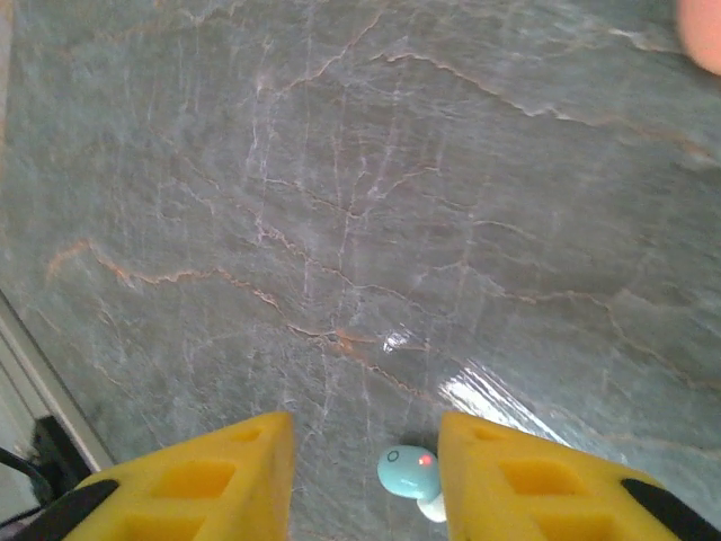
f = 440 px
What is the projected distance from the fingertips to the light teal earbud @ (406, 473) along the approach direction?

2.8 centimetres.

Give me the side offset to the light teal earbud @ (406, 473), measured from the fingertips.

Right: 1.3 centimetres.

in the cam frame, jaws up or down toward the light teal earbud @ (406, 473)

Down.

